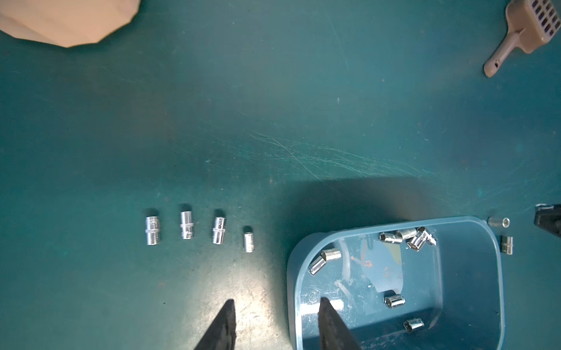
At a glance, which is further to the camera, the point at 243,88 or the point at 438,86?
the point at 438,86

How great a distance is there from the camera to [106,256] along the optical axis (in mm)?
180

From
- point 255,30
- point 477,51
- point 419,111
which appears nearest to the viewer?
point 255,30

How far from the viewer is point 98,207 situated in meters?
0.18

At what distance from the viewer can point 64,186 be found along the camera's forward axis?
0.17 meters

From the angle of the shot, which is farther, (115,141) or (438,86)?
(438,86)

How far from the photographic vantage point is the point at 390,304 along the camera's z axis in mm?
245

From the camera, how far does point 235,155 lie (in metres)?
0.21

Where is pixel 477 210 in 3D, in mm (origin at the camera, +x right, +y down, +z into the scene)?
(299, 50, 302)

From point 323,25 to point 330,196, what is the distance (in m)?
0.20

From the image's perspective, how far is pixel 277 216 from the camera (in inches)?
8.77

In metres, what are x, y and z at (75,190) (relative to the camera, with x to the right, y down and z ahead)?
(-0.186, 0.013, 0.177)

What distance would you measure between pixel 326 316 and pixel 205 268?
6.35 inches

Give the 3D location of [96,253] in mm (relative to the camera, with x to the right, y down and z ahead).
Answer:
(-170, 68, 178)

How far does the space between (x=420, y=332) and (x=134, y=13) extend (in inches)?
18.36

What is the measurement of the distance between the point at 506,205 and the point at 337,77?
0.34m

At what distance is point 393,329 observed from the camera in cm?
25.0

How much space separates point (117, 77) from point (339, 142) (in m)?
0.24

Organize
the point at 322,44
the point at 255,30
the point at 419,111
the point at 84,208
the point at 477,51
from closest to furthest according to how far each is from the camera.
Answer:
the point at 84,208 → the point at 255,30 → the point at 322,44 → the point at 419,111 → the point at 477,51

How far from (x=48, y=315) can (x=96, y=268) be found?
5.1cm

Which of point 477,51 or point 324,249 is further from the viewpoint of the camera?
point 477,51

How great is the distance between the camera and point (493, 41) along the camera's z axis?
12.78 inches

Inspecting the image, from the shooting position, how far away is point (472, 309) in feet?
0.77
